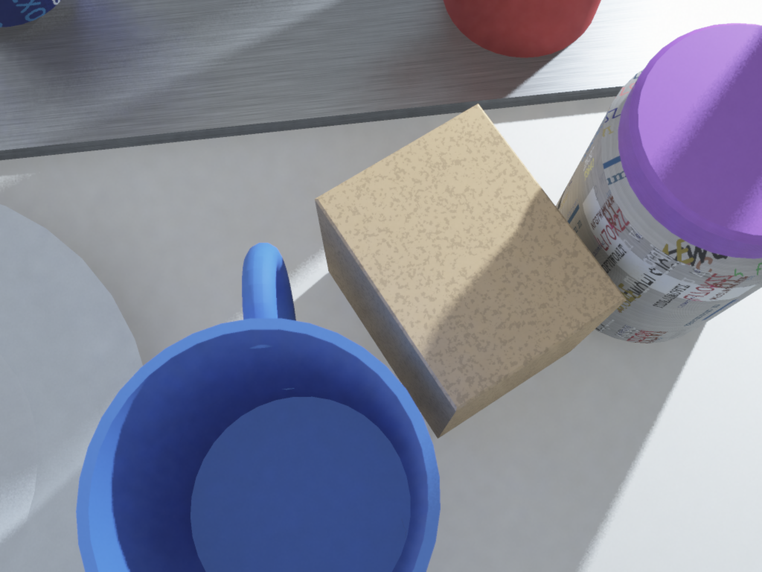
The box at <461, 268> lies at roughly 9.9 inches from the camera.
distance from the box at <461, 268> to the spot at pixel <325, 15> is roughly 6.5 inches
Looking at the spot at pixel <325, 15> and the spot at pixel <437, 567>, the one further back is the spot at pixel <325, 15>.
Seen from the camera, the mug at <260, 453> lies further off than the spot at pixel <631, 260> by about 2.1 inches.
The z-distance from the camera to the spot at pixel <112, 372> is 12.0 inches.
